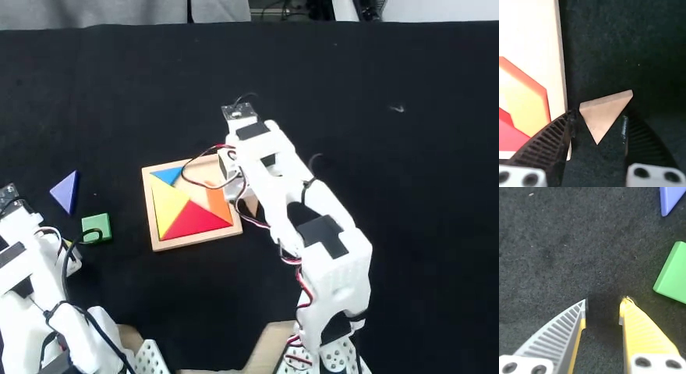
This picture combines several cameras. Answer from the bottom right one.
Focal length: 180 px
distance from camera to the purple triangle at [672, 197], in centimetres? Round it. 12 cm
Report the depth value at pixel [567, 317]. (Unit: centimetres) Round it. 11 cm
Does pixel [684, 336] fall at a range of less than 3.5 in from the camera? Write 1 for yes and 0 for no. 0
